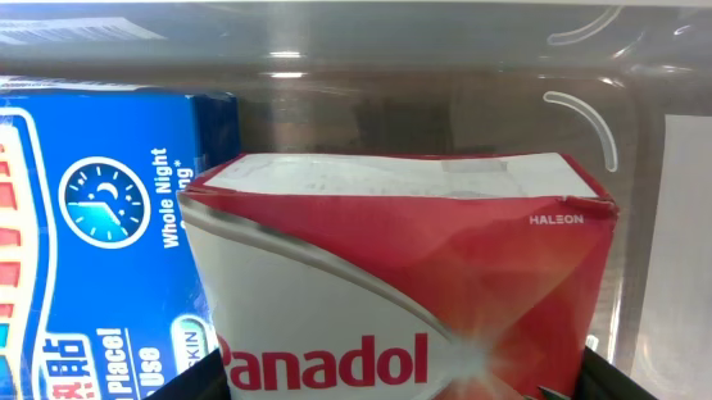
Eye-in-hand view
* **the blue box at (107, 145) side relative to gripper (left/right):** left
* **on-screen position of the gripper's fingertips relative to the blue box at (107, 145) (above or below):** below
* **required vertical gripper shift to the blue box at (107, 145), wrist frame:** 2 inches up
